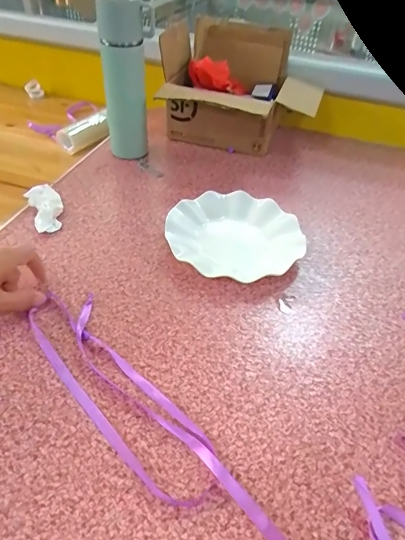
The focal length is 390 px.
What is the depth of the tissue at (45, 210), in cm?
56.8
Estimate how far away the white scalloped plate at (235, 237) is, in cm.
55.5
